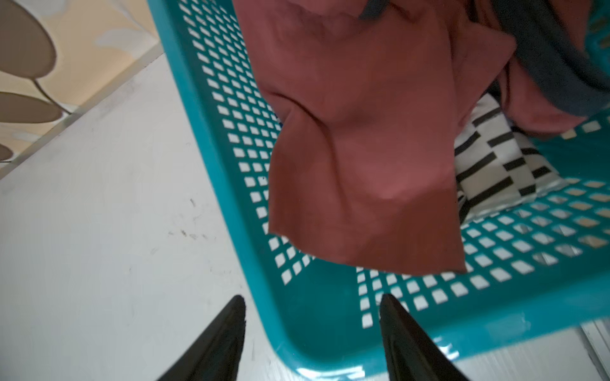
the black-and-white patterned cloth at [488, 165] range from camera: 15 cm
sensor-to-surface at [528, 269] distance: 11 cm
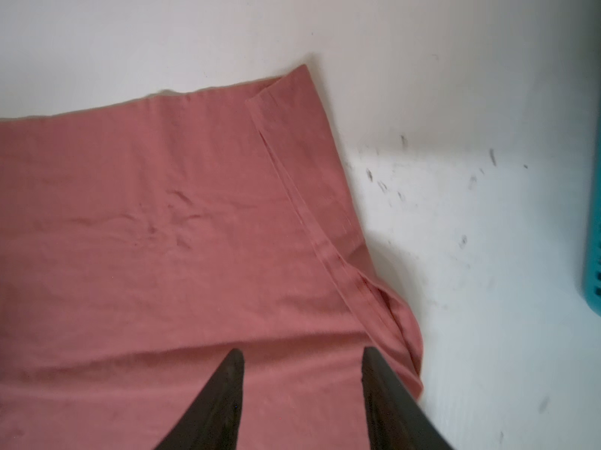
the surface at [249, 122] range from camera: 22 cm
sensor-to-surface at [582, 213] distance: 20 cm
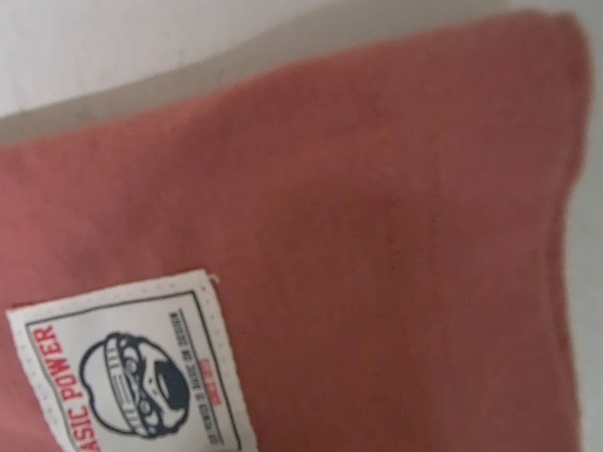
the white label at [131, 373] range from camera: 8 cm
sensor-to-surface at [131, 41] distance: 8 cm
